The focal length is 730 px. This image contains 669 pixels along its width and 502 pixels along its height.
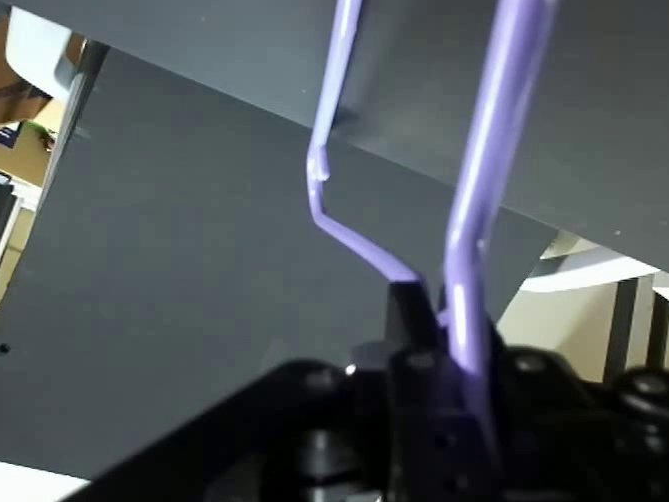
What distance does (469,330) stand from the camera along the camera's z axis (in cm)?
13.9

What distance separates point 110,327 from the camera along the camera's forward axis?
62.3 cm

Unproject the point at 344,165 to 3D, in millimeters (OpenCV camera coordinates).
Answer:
(8, -72, 619)

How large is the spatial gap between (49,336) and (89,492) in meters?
0.562

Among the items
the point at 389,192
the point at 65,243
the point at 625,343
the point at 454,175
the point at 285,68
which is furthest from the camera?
the point at 625,343

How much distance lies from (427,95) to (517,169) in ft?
0.214

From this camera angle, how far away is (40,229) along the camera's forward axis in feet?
1.890

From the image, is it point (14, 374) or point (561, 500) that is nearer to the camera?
point (561, 500)

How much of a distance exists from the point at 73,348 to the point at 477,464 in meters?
0.582

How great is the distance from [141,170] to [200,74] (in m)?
0.294

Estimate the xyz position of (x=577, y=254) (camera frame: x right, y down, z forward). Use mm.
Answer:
(244, 4, 750)

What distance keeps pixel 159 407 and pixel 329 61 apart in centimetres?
48.2

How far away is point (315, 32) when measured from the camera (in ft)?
0.827

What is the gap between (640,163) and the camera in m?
0.286

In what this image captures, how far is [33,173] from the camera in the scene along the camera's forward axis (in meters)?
2.065

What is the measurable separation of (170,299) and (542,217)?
36.7 cm

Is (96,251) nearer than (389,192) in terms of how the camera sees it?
Yes

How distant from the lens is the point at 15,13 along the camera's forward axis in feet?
1.637

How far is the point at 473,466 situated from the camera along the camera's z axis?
0.094 metres

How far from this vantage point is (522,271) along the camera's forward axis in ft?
2.396

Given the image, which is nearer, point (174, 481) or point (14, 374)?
point (174, 481)

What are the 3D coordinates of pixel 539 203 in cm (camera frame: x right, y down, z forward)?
(9.5, -2.2, 34.5)

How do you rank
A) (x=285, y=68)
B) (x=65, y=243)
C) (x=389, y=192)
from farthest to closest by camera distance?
1. (x=389, y=192)
2. (x=65, y=243)
3. (x=285, y=68)
